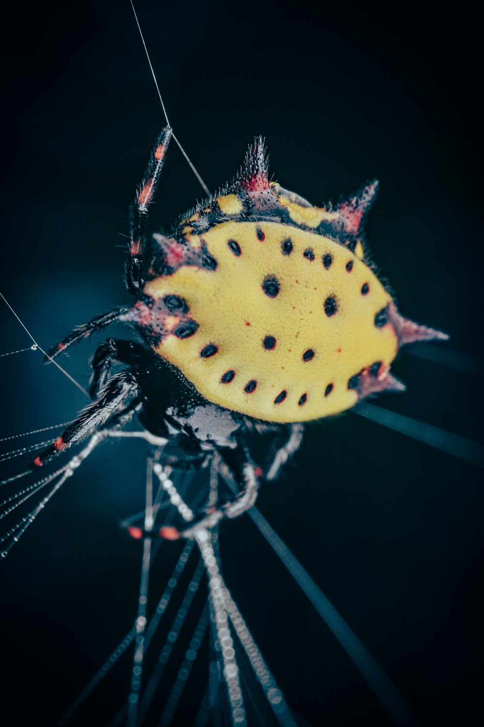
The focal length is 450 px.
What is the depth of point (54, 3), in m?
0.02
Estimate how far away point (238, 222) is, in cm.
1.3
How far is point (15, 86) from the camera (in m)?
0.02
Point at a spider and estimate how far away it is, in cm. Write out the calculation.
Pixel: (242, 327)
Opposite edges: (36, 466), (376, 181)
Span in pixels = √((376 - 36)² + (466 - 181)²) = 444 px
Actual span ≈ 1.4 cm
Distance = focal length × actual span / span in pixels = 450 × 1.4 / 444 = 1.4 cm
